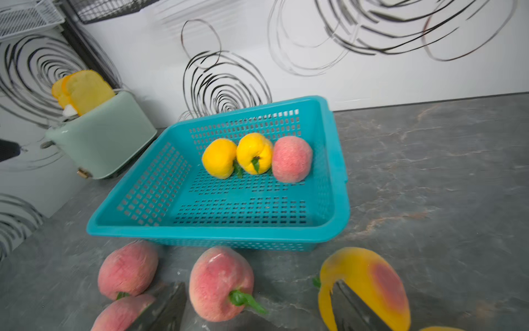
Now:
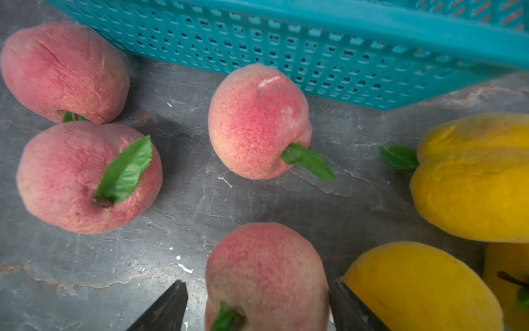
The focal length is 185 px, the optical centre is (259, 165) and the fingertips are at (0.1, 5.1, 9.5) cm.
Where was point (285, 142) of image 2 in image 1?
[224, 291]
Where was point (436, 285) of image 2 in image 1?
out of view
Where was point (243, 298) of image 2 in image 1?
out of view
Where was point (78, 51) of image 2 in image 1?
[134, 256]
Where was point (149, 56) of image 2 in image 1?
[170, 244]
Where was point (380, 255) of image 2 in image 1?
out of view
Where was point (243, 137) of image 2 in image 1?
[200, 292]
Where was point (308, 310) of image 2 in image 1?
out of view
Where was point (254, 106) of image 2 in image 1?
[205, 273]
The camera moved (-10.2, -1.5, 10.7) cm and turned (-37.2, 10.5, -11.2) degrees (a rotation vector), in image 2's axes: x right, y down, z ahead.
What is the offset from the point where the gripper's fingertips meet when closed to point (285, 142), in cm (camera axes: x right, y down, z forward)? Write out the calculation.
In image 1: (224, 291)
Lens distortion: small
Without the rotation = (224, 291) rotated by (37.2, -10.5, 11.2) degrees = (185, 148)
Parallax in x = 185 - 285 = -100 px
Pixels from centre = 185 - 259 = -74 px
Depth = (focal length × move right - pixels from centre × move ahead) / parallax = (185 × (-10.2) - (-74) × 10.7) / (-100) = (-1887 - (-791.8)) / (-100) = -1095.2 / (-100) = 11.0 cm
Right of the camera = (x - centre x) × depth / focal length = (285 - 259) × 11.0 / 185 = 1.5 cm
Down from the camera = (y - centre y) × depth / focal length = (142 - 165) × 11.0 / 185 = -1.4 cm
From the fingertips = (right, down, depth) - fingertips = (1.5, -1.4, 11.0) - (0.1, 5.1, 9.5) = (1.4, -6.5, 1.5) cm
Between the fingers? no
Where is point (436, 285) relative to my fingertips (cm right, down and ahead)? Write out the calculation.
In image 1: out of view, so can't triangulate
Depth ≈ 9.3 cm
Right of the camera ≈ 9.0 cm
Down from the camera ≈ 5.7 cm
From the fingertips = (right, down, depth) - fingertips = (9.0, 5.7, 9.3) - (0.1, 5.1, 9.5) = (8.9, 0.6, -0.2) cm
Between the fingers? no
